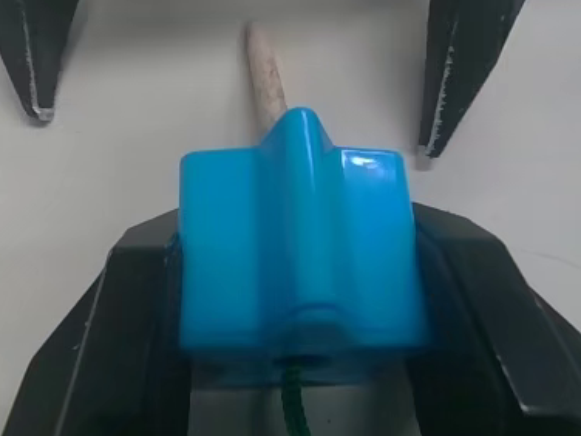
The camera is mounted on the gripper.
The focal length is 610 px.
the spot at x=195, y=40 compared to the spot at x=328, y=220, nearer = spot at x=328, y=220
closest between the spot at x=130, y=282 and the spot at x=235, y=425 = spot at x=130, y=282
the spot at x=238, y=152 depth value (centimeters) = 8.3
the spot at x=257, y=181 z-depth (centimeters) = 8.1
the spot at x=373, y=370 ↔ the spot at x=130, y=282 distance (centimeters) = 3.7
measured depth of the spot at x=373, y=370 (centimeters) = 8.7
